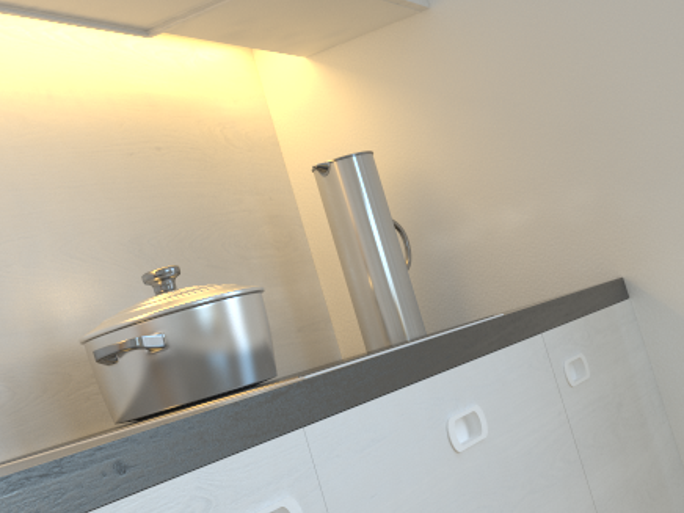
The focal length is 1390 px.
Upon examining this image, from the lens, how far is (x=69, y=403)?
1950 millimetres

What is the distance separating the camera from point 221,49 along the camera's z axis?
107 inches

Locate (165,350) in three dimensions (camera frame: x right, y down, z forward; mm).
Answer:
(-230, 122, 1813)

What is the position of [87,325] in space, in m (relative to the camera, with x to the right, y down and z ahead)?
(-0.37, 0.10, 2.04)

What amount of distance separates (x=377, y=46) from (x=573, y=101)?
0.41 m

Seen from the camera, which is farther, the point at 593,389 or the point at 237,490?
the point at 593,389

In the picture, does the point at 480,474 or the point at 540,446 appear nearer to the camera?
the point at 480,474

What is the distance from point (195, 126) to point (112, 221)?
15.5 inches

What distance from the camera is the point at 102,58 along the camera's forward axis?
2.30 metres

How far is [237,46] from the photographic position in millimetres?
2772

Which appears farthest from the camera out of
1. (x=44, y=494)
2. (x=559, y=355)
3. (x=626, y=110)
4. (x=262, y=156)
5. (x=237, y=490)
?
(x=262, y=156)

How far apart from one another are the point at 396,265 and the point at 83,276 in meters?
0.66

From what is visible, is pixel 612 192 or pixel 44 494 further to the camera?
pixel 612 192

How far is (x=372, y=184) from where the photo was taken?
253 cm

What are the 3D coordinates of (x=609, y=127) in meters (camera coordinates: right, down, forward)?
(0.49, -0.24, 2.54)

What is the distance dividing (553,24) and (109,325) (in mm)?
1142

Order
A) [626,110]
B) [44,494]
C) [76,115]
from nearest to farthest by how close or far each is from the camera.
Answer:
[44,494], [76,115], [626,110]

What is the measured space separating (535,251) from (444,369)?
103 cm

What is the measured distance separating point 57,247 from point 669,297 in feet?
3.68

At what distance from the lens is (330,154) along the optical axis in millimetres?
2767

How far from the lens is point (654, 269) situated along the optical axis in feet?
8.28

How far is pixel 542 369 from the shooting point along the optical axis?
1949 mm

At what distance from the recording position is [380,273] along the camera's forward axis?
2501 mm
